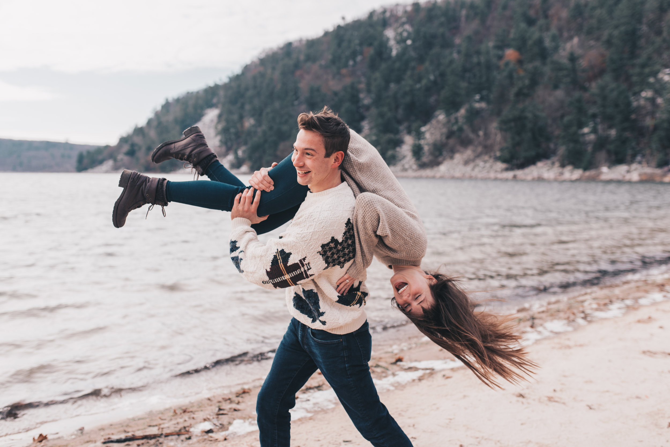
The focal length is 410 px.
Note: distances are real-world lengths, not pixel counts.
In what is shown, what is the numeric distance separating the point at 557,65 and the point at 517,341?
76.3 m

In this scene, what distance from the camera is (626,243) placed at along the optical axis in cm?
1198

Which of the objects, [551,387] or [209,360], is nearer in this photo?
[551,387]

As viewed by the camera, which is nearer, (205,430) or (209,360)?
(205,430)

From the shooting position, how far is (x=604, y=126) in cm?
5456

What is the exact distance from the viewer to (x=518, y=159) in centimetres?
6322

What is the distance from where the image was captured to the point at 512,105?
65000mm

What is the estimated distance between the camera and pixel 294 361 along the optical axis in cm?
211

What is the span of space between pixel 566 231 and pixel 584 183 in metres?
36.4

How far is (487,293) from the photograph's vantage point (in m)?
7.78

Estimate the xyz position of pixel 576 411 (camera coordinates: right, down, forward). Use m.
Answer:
(1.85, 1.45, 3.13)

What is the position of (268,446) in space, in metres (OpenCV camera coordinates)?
(-0.35, 1.19, 2.18)

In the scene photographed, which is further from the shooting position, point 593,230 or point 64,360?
point 593,230

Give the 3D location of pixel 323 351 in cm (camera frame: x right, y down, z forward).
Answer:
(-5, 61, 194)

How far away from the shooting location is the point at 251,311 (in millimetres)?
6902

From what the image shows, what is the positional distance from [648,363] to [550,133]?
226ft

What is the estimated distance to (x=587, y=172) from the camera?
5272 centimetres

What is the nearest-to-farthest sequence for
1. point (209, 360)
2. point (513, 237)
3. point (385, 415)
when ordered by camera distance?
1. point (385, 415)
2. point (209, 360)
3. point (513, 237)

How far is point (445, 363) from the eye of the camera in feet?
14.7

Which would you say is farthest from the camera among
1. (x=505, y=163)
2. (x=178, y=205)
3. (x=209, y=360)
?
(x=505, y=163)

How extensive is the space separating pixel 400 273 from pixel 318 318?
19.8 inches

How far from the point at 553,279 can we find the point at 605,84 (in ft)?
191

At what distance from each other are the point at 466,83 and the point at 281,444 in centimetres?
8492
